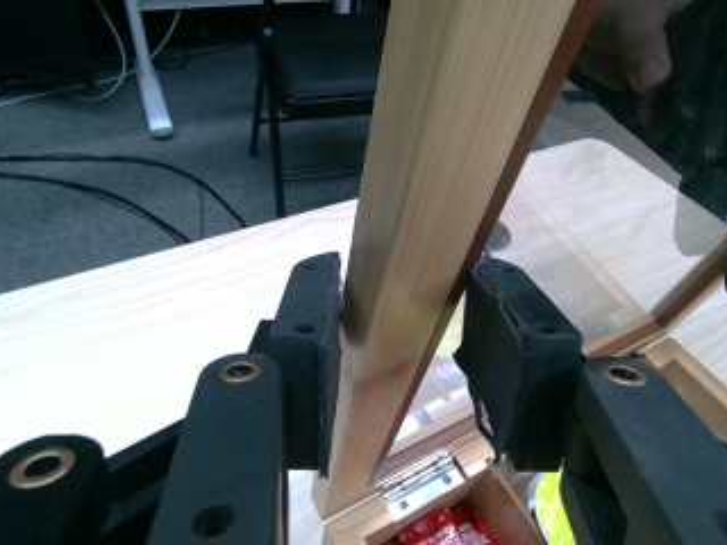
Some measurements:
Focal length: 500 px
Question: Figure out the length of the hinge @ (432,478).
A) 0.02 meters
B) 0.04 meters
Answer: B) 0.04 meters

